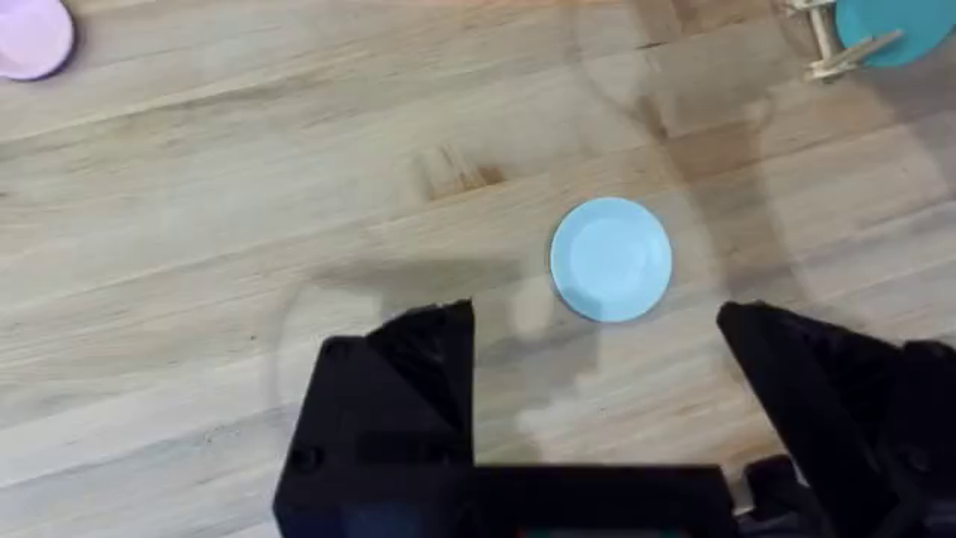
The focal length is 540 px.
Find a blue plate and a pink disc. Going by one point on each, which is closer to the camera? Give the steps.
Blue plate: at (613, 254), depth ≈ 50.2 cm
Pink disc: at (24, 54), depth ≈ 45.4 cm
Depths: 45.4 < 50.2
Answer: pink disc
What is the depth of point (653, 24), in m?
0.522
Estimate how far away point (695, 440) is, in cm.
50.8
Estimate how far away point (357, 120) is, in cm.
48.7
